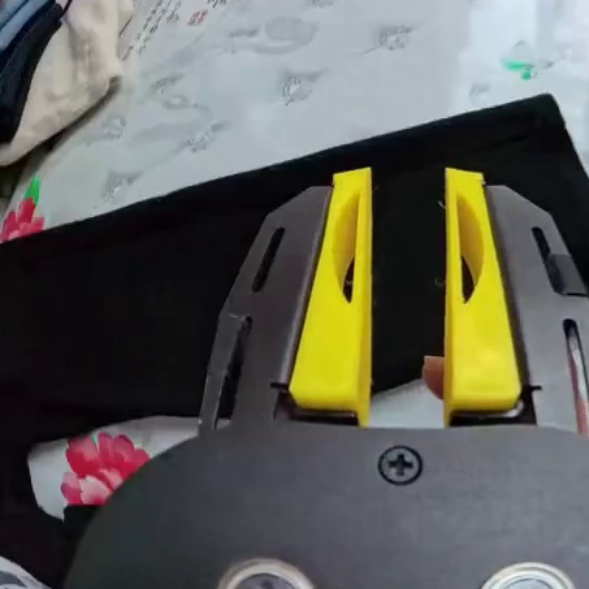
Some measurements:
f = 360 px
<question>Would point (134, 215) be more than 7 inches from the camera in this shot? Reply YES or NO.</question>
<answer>YES</answer>
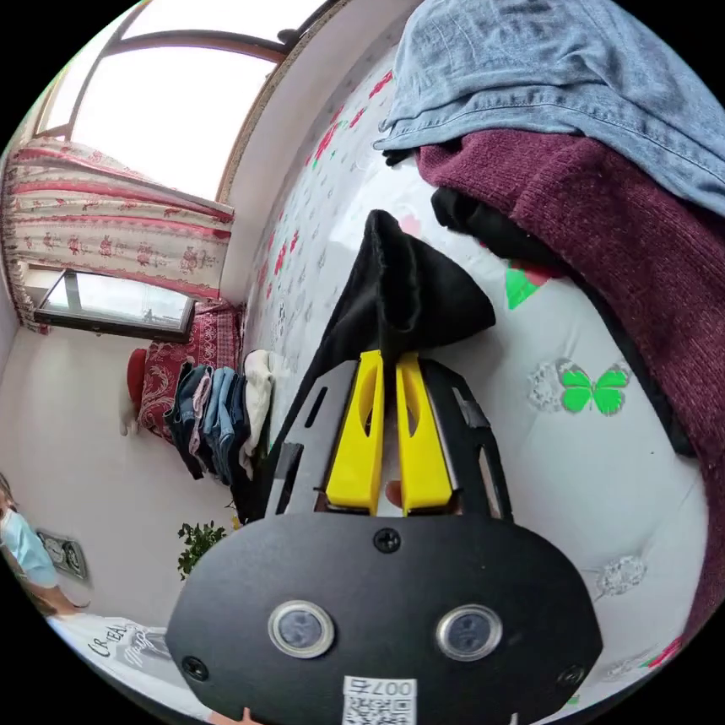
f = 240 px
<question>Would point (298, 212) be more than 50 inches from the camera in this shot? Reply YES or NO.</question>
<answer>NO</answer>
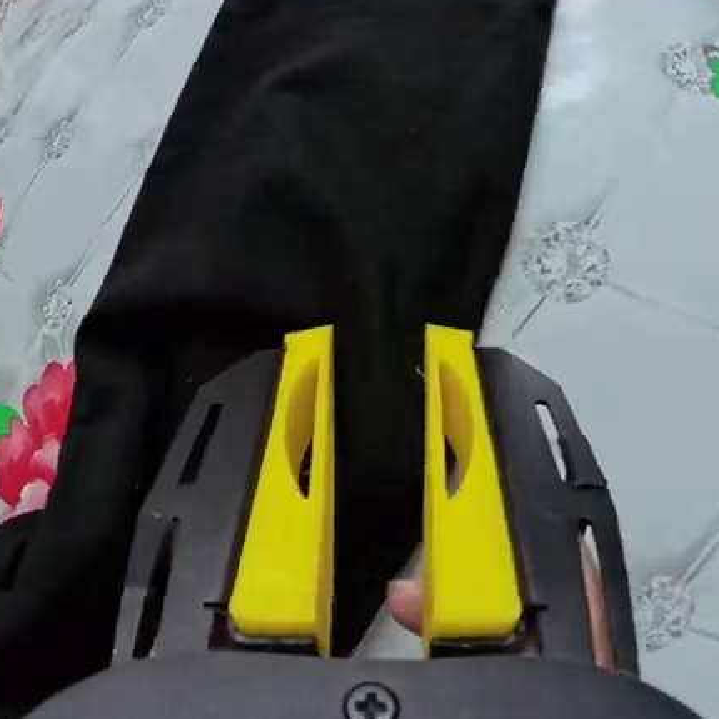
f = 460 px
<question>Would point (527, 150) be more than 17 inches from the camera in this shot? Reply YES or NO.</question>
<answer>NO</answer>
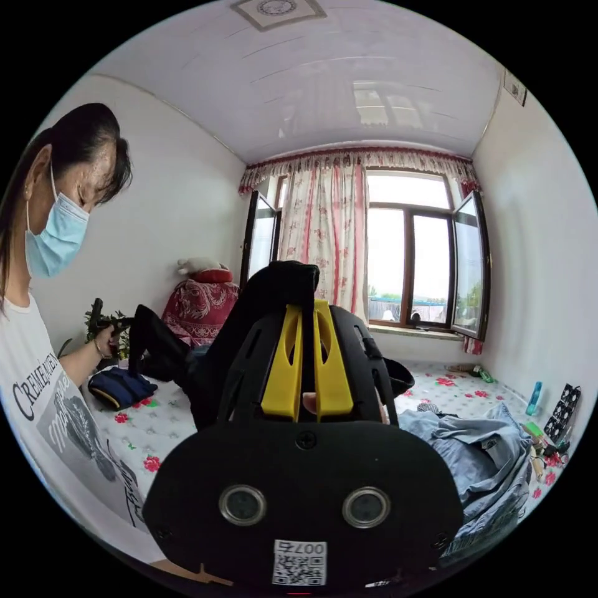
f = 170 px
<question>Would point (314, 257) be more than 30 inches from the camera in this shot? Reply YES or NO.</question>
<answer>YES</answer>
